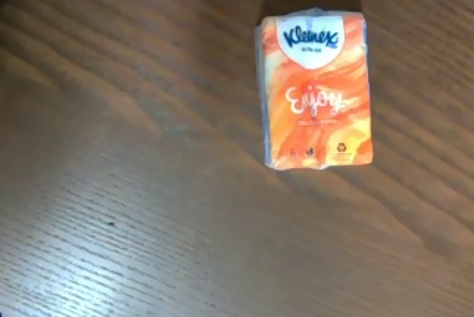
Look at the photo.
object length the orange Kleenex pack at 309,42	3.0 inches
the orange Kleenex pack at 309,42 physical width	2.1 inches
